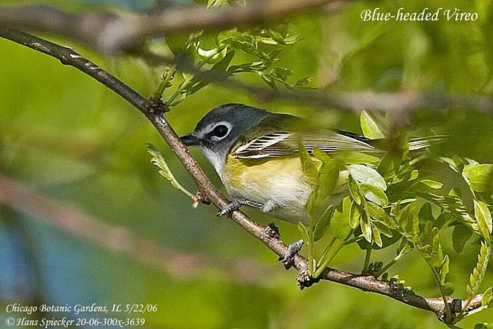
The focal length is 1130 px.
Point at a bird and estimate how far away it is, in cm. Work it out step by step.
Location: (273, 157)
Edge pixels: (182, 142), (428, 145)
Size in the image = √((428 - 182)² + (145 - 142)²) = 246 px
Real size ≈ 12.2 cm
Depth = focal length · real size / size in the image = 1130 · 12.2 / 246 = 56.0 cm
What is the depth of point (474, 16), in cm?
40.8
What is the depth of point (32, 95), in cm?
54.2
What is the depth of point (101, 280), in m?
0.630
